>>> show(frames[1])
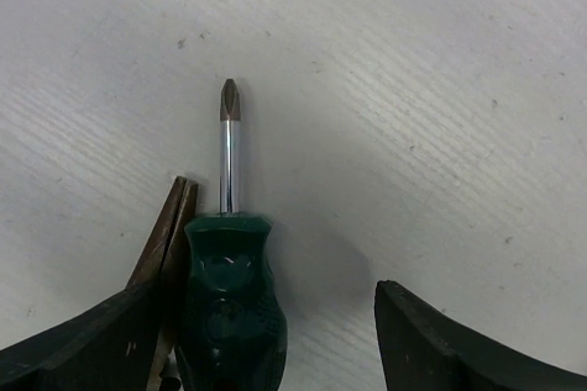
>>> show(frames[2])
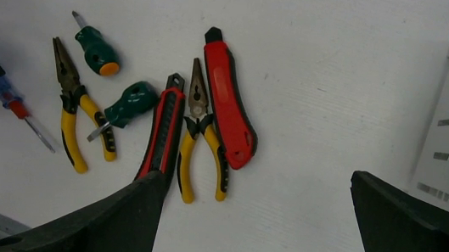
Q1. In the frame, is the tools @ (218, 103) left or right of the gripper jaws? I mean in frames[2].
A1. left

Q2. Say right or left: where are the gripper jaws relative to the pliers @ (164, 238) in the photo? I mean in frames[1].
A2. right

